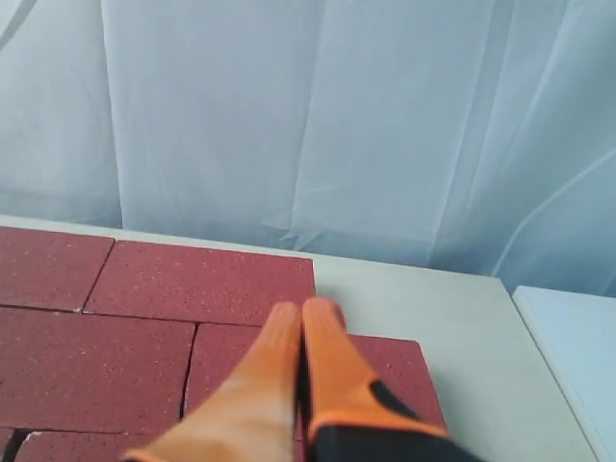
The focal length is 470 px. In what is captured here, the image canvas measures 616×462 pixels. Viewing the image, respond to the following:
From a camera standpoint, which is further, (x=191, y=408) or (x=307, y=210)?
(x=307, y=210)

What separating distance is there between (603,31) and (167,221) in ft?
1.975

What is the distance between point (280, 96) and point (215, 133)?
0.329ft

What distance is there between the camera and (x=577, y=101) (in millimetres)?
587

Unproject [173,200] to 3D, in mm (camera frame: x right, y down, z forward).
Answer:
(-190, -14, 678)

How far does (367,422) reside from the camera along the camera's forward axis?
69 mm

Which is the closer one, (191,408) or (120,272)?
(191,408)

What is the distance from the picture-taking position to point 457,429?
496mm

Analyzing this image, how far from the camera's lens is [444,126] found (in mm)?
607

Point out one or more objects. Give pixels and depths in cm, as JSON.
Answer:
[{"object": "bricks", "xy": [203, 279], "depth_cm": 54.0}]

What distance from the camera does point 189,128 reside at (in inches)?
24.26

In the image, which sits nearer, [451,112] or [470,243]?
[451,112]

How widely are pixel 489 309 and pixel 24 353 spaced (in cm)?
55.5

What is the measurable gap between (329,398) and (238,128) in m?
0.564

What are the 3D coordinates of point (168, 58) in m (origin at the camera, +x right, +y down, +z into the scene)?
(-0.164, -0.180, 0.566)

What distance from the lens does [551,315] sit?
65.0cm

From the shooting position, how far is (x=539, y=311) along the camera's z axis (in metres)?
0.653

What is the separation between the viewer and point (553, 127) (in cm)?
60.6
